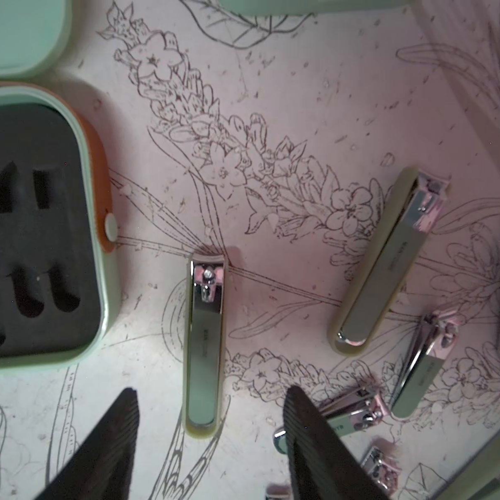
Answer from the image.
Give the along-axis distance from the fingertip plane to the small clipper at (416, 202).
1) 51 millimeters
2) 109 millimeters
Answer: 1
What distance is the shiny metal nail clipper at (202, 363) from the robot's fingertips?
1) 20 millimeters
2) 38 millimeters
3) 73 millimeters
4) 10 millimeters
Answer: 2
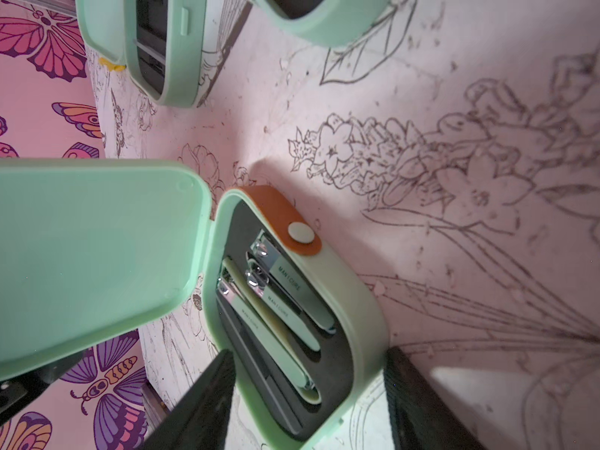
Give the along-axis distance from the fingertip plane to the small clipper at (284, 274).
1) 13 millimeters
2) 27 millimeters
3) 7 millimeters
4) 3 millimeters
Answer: 2
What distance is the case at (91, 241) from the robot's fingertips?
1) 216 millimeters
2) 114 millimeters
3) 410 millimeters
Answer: 2
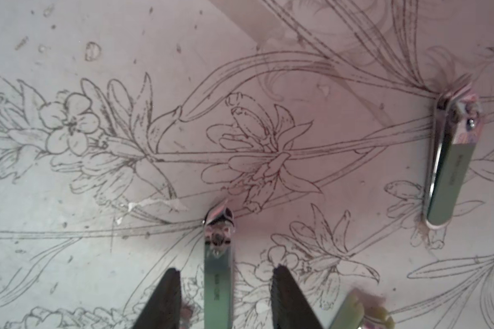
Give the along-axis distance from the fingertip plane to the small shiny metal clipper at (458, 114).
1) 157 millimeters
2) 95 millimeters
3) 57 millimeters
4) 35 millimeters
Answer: 4
